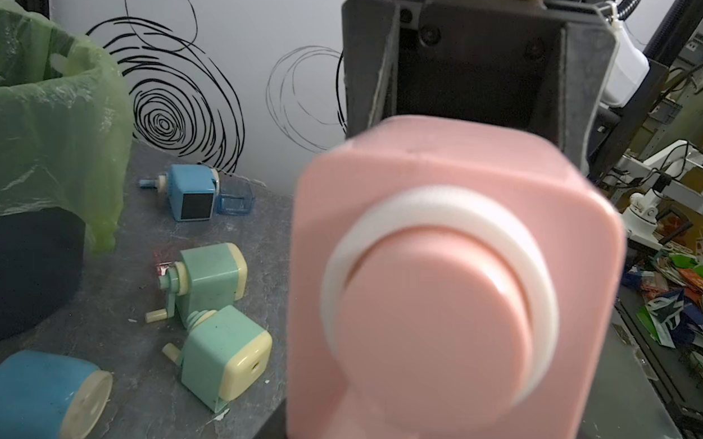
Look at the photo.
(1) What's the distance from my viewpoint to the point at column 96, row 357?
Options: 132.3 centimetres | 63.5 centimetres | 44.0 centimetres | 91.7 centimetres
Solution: 44.0 centimetres
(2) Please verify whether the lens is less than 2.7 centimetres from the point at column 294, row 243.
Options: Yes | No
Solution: No
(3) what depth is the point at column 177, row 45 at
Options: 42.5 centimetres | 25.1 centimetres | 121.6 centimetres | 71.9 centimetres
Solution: 71.9 centimetres
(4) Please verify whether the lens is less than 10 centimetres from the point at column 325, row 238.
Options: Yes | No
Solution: Yes
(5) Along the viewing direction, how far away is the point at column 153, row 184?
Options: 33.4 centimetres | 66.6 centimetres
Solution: 66.6 centimetres
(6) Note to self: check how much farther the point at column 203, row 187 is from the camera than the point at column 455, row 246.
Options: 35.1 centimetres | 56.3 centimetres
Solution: 56.3 centimetres
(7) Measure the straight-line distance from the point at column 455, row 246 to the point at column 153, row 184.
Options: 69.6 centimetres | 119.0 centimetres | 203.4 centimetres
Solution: 69.6 centimetres
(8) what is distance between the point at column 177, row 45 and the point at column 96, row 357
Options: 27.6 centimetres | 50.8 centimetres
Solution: 50.8 centimetres
